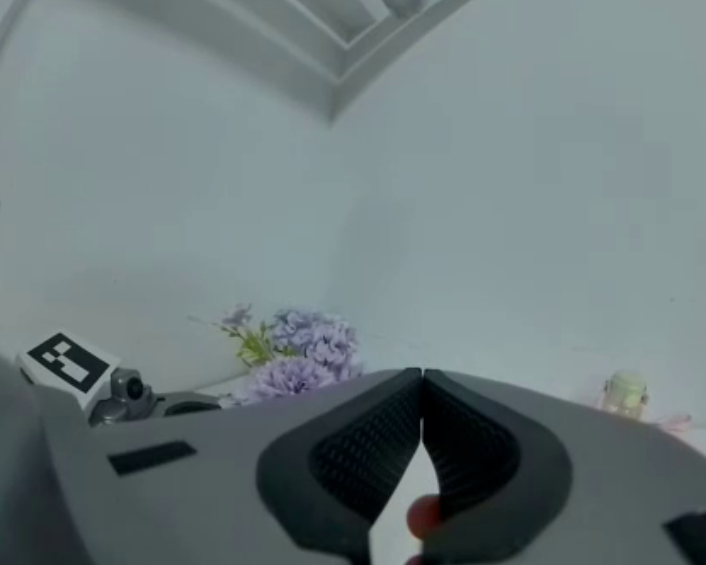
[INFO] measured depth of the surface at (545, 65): 385 mm
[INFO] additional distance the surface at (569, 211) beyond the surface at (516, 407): 348 mm
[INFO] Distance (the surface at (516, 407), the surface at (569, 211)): 573 mm
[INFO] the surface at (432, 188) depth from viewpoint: 618 mm
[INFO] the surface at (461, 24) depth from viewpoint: 506 mm
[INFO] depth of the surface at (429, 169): 620 mm
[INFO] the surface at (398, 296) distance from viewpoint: 708 mm
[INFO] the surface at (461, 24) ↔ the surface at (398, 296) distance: 869 mm
